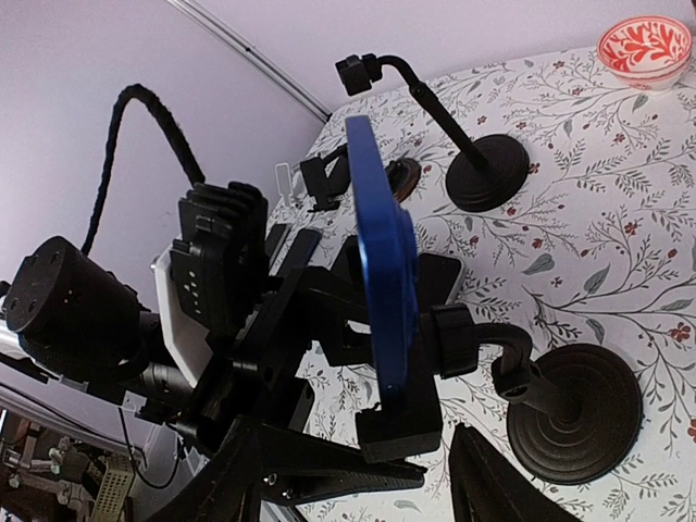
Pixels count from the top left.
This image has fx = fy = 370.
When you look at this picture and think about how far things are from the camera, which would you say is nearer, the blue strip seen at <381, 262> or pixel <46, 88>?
The blue strip seen at <381, 262>

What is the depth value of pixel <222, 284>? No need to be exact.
11 centimetres

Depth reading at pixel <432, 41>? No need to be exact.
57 centimetres

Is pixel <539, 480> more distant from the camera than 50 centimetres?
Nope

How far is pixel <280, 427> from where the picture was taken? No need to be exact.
13 centimetres

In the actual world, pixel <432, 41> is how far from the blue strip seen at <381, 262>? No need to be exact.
65 centimetres

